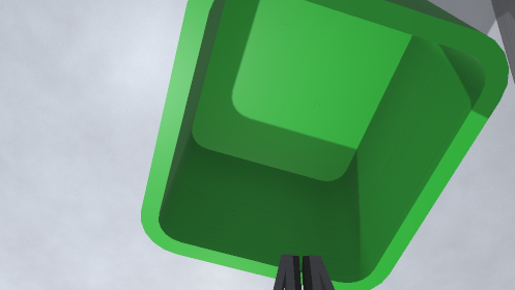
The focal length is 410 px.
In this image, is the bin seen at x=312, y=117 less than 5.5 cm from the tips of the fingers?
No
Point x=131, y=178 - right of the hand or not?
No
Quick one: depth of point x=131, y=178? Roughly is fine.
26 cm
